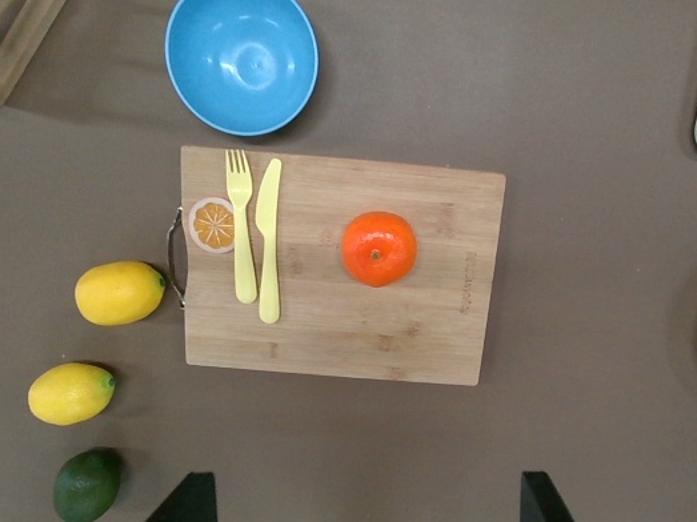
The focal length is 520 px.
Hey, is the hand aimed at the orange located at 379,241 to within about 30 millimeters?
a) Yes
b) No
b) No
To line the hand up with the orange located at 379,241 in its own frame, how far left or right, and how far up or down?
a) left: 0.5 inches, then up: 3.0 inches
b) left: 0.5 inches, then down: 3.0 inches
a) left: 0.5 inches, then up: 3.0 inches
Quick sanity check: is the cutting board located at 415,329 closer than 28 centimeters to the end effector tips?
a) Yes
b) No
b) No
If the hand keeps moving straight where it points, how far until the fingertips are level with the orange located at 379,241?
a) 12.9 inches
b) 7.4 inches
a) 12.9 inches
